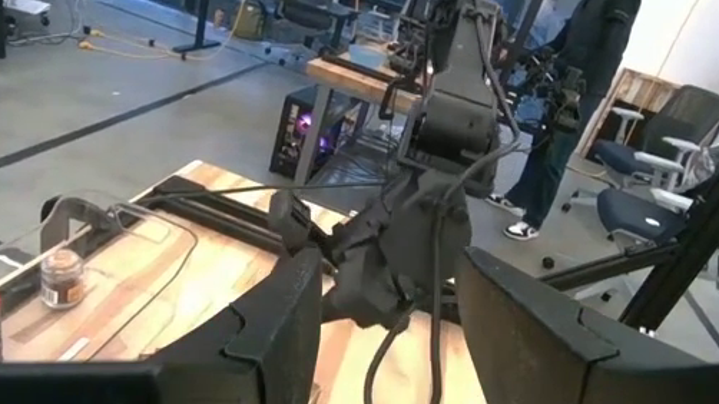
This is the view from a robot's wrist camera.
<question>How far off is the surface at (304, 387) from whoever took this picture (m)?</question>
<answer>around 0.085 m</answer>
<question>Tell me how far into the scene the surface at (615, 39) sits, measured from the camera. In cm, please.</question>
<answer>around 228.3 cm</answer>
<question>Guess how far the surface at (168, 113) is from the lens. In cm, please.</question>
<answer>around 320.7 cm</answer>
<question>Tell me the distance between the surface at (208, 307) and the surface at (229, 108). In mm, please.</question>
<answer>around 3236 mm</answer>
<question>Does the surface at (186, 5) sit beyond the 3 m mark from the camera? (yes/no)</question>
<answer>yes</answer>
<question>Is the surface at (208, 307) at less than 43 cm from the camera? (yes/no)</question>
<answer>no</answer>
